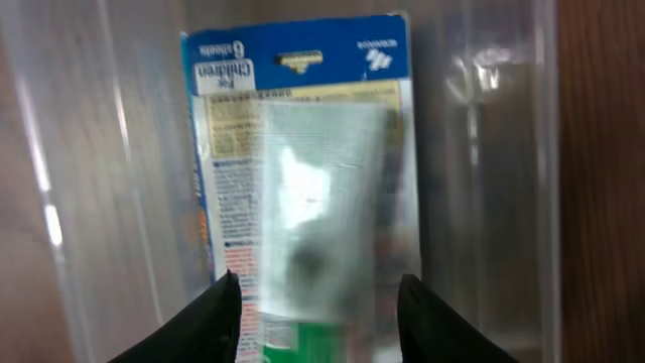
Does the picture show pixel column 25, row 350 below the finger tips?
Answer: yes
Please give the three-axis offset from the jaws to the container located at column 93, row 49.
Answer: left by 0.12 m, then up by 0.06 m, then forward by 0.11 m
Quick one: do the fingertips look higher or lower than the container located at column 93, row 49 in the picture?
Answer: lower
